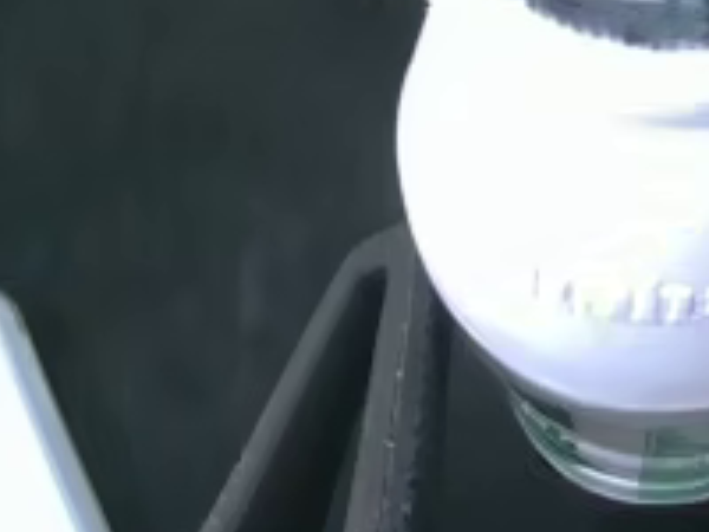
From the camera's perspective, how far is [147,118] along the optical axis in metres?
0.275

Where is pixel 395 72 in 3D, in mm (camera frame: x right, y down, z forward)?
(10, -43, 263)

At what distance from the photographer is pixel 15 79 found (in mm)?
285

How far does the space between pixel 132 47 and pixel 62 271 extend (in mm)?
54

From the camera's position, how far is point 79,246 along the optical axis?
271 millimetres

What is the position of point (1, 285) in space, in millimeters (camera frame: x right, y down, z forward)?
(-76, 5, 273)

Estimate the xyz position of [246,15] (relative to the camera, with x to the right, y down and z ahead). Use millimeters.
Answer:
(-23, -57, 275)

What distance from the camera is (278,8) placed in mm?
273

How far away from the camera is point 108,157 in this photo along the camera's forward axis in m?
0.274

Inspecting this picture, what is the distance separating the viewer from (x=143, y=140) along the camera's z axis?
273 millimetres

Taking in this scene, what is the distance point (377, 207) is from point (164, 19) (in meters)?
0.069

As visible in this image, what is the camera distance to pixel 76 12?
0.285m

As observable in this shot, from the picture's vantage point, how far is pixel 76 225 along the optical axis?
0.272 meters

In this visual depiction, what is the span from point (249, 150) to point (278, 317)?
39mm

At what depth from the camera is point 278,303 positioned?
25.7 cm
